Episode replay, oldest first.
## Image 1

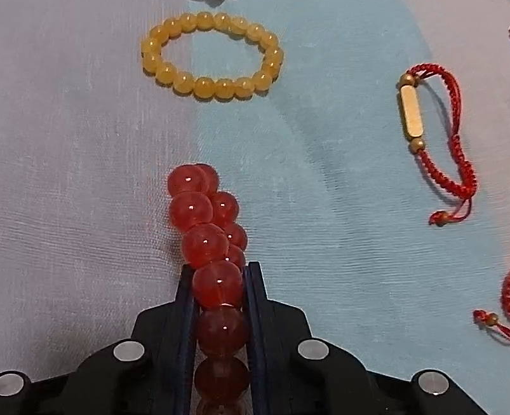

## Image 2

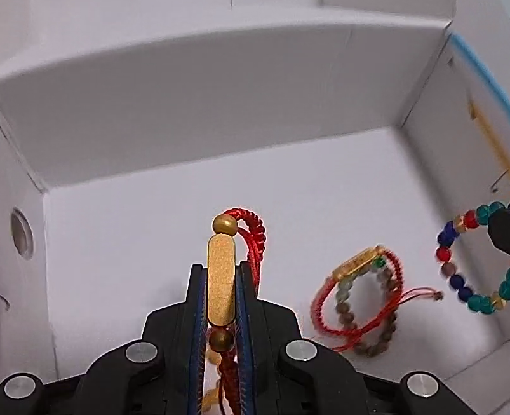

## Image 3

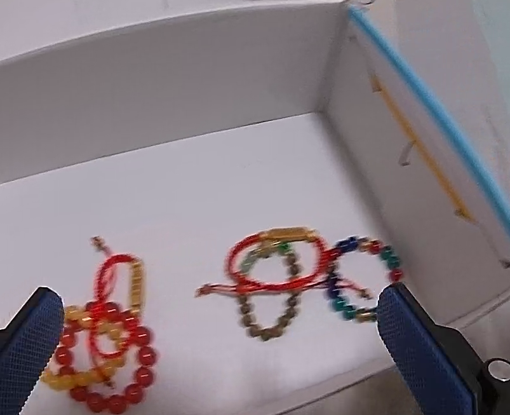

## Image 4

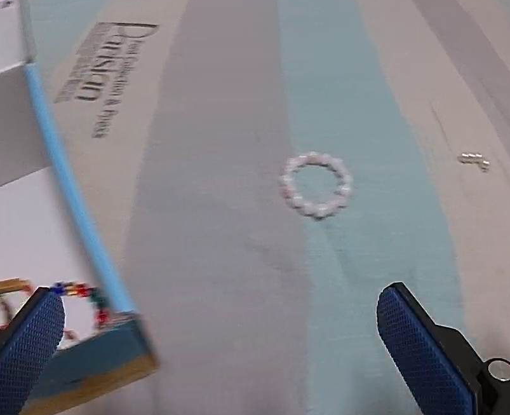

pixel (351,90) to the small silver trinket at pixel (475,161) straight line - 17.8 centimetres
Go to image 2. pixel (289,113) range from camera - 29.1 centimetres
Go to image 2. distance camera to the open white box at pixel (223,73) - 23.8 centimetres
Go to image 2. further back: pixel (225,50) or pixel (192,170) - pixel (192,170)
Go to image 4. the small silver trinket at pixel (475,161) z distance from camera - 41.1 centimetres
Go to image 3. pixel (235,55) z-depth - 27.6 centimetres
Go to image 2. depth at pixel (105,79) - 20.9 centimetres
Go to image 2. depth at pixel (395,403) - 6.9 centimetres
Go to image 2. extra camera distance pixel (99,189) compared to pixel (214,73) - 4.9 centimetres
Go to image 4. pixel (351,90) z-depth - 46.5 centimetres
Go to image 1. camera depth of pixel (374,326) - 14.6 centimetres
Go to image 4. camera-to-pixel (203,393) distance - 25.2 centimetres
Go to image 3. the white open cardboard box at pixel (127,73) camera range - 25.5 centimetres
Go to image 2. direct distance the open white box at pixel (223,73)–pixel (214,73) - 0.6 centimetres
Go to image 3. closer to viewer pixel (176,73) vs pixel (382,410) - pixel (382,410)
